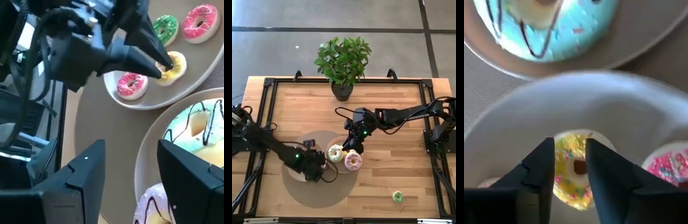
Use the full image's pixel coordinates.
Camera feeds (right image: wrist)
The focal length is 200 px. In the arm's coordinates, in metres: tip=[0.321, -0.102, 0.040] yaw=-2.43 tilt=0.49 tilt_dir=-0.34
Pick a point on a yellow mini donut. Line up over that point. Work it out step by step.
Yellow mini donut: at (570, 174)
Spot straight below the gripper: (576, 147)
Offset right in the picture ≈ -0.003 m
Offset up in the picture ≈ -0.016 m
Picture right, in the arm's axes = (cos(yaw), sin(yaw)) = (cos(-2.43), sin(-2.43)) = (-0.757, -0.653)
Picture up, in the arm's axes = (-sin(yaw), cos(yaw)) = (0.653, -0.757)
Move = offset right × picture right + offset up × picture up = -0.003 × (-0.757, -0.653) + (-0.016) × (0.653, -0.757) = (-0.008, 0.014) m
Target = tip + move = (0.321, -0.102) + (-0.008, 0.014) = (0.313, -0.088) m
Distance to move = √((-0.008)² + 0.014²) = 0.016 m
Lined up to begin with (within 0.02 m)? 0.016 < 0.02, so yes
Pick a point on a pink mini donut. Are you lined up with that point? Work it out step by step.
Pink mini donut: at (687, 169)
Spot straight below the gripper: (576, 147)
Offset right in the picture ≈ 0.058 m
Offset up in the picture ≈ -0.011 m
Picture right, in the arm's axes = (cos(yaw), sin(yaw)) = (cos(-2.43), sin(-2.43)) = (-0.757, -0.653)
Picture up, in the arm's axes = (-sin(yaw), cos(yaw)) = (0.653, -0.757)
Move = offset right × picture right + offset up × picture up = 0.058 × (-0.757, -0.653) + (-0.011) × (0.653, -0.757) = (-0.051, -0.030) m
Target = tip + move = (0.321, -0.102) + (-0.051, -0.030) = (0.270, -0.132) m
Distance to move = √((-0.051)² + (-0.030)²) = 0.059 m
Lined up (within 0.02 m)? 0.059 ≥ 0.02, so no
